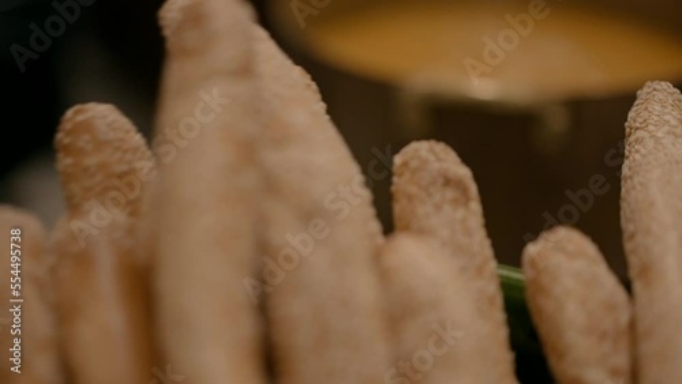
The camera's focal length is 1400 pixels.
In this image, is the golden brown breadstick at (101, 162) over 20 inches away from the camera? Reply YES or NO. NO.
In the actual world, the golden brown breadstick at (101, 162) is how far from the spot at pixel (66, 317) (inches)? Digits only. 1.4
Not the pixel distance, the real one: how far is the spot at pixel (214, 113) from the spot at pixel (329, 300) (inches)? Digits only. 1.8
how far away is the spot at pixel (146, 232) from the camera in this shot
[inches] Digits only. 11.6
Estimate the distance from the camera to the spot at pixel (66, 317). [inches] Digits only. 11.7
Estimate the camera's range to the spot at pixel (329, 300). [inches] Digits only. 11.1
